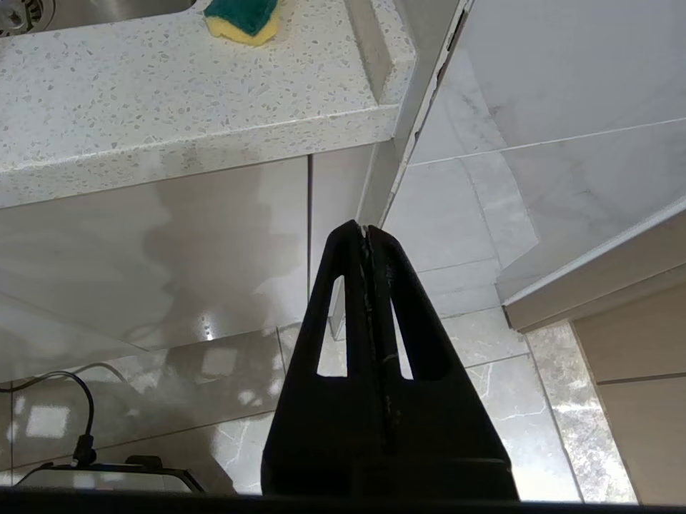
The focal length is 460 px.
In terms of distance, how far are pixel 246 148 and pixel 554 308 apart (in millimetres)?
739

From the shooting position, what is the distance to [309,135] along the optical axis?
28.6 cm

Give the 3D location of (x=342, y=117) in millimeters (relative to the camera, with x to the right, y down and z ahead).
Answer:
(-1, -84, 276)

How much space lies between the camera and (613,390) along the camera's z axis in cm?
92.1

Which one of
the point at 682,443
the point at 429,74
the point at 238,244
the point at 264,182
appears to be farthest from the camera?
the point at 682,443

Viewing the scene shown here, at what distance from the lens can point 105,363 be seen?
962mm

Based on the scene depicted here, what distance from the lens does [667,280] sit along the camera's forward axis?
0.636 m

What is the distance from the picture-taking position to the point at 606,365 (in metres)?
0.913

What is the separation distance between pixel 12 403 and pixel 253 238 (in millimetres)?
838

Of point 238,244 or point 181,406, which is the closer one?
point 238,244

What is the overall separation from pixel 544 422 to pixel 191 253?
0.846 metres

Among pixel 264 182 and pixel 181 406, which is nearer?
pixel 264 182

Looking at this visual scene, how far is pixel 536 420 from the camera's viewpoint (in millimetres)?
981

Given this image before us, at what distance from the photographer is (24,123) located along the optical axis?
263 millimetres

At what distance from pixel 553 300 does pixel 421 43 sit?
0.722 metres

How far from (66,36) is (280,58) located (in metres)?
0.141

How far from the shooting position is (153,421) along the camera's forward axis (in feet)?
3.122

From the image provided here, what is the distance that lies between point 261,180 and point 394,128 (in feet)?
0.393

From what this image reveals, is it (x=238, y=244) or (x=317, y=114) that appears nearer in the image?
(x=317, y=114)

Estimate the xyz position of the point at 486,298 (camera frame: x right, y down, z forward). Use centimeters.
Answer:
(28.4, 8.1, 92.2)

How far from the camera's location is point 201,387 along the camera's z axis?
3.176 ft

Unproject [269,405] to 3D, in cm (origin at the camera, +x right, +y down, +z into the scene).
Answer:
(-16.0, 32.1, 97.7)

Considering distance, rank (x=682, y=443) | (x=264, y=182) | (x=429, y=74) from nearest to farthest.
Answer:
(x=429, y=74), (x=264, y=182), (x=682, y=443)
